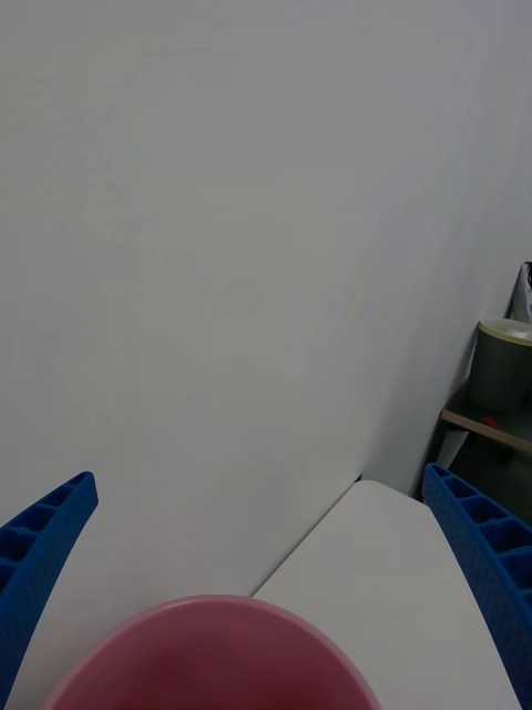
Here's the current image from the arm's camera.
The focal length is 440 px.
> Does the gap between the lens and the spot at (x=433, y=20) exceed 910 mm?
No.
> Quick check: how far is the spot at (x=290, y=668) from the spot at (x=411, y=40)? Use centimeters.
50.2 cm
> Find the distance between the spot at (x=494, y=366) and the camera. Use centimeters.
It's roughly 127.4 cm from the lens.
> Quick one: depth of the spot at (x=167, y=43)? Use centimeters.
I'd estimate 20.1 cm.
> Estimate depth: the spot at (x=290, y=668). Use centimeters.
The camera is 25.2 cm from the spot at (x=290, y=668).
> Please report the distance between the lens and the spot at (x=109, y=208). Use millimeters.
The depth is 203 mm.
